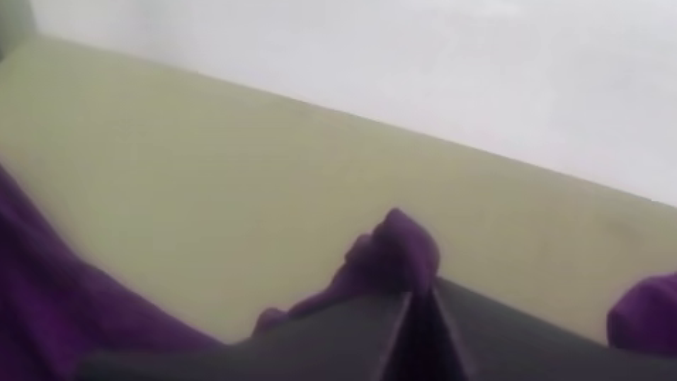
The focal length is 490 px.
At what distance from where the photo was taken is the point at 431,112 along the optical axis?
54.3cm

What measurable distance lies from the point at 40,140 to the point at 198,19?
289 millimetres

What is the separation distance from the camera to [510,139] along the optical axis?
0.51m

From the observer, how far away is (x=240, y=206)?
38.8 centimetres

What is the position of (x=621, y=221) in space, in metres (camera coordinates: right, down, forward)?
(0.215, 0.027, 0.329)

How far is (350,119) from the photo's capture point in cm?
44.6

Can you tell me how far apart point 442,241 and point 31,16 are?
1182 mm

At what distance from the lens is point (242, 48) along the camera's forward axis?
0.64 m

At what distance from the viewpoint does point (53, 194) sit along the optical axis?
0.42 m

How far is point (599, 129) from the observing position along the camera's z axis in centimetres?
43.8

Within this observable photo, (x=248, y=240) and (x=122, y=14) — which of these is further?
(x=122, y=14)

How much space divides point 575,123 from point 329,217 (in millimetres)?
275

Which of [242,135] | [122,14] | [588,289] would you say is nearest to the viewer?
[588,289]

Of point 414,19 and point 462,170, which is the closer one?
point 462,170

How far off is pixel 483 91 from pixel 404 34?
0.10m

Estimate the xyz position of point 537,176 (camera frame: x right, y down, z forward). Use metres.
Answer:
(0.160, -0.011, 0.371)

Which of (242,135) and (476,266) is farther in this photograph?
(242,135)

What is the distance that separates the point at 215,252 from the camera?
35.8 centimetres

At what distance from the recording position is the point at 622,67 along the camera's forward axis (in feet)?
1.26

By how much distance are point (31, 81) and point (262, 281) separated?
520 millimetres

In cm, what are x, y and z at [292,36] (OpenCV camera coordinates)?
(-6.1, -18.8, 58.0)

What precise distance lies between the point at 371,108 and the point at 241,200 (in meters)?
0.26

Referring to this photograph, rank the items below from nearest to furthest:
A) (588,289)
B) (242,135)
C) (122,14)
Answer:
(588,289)
(242,135)
(122,14)
